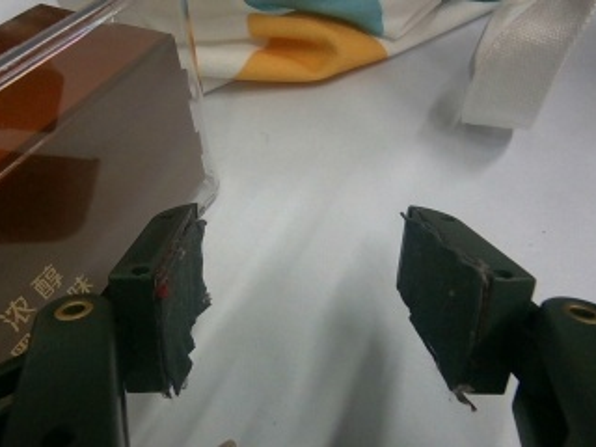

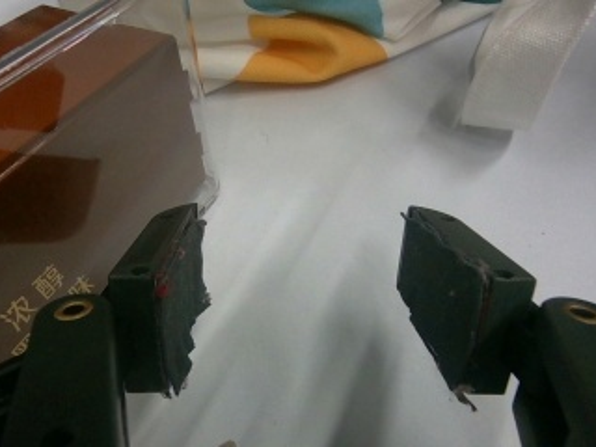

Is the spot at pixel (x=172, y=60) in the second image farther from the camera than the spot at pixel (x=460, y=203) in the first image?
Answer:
No.
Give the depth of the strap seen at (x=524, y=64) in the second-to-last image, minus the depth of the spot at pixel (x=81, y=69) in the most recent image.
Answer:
4.4 centimetres.
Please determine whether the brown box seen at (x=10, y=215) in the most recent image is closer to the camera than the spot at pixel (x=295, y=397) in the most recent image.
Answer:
Yes.
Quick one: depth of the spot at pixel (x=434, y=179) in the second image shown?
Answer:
15.6 centimetres.
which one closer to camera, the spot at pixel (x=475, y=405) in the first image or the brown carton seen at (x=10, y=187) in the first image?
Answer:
The brown carton seen at (x=10, y=187) in the first image.
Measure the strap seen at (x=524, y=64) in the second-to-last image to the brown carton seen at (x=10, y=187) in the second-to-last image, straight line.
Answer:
14.6 centimetres.
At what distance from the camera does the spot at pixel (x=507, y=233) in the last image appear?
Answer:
14.2 centimetres.
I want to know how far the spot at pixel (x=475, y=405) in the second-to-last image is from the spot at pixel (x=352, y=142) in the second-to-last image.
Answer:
10.1 centimetres.
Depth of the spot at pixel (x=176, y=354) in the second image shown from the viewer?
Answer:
6.8 centimetres.
